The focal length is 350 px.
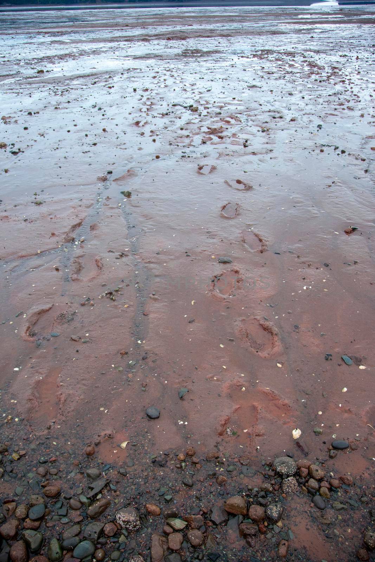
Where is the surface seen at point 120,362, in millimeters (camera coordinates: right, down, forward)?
(-648, 785, 3381)

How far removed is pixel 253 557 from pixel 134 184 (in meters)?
5.74

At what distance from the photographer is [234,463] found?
2.60 metres

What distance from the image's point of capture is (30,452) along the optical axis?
2668mm

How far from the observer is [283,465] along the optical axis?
8.36ft

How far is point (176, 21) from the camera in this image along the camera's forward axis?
31688 mm

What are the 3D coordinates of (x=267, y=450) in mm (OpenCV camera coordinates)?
(617, 1302, 2697)

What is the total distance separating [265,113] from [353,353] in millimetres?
8121

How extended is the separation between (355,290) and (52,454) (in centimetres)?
361

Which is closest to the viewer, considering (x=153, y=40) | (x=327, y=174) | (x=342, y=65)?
(x=327, y=174)

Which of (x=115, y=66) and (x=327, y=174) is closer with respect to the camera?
(x=327, y=174)

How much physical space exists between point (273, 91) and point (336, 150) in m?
5.13

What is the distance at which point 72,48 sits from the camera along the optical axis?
19.9m

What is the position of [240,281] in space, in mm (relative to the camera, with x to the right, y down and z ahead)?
(657, 2, 4309)

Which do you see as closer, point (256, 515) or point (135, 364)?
point (256, 515)

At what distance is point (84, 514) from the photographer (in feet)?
7.61

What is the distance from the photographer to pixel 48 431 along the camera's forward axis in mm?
2832

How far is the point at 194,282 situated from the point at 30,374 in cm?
206

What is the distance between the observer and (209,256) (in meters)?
4.71

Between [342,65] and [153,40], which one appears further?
[153,40]

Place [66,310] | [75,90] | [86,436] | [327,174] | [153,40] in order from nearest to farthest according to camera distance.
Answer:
1. [86,436]
2. [66,310]
3. [327,174]
4. [75,90]
5. [153,40]

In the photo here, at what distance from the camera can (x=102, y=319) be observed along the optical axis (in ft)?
12.6

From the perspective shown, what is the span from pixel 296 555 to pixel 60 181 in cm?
651
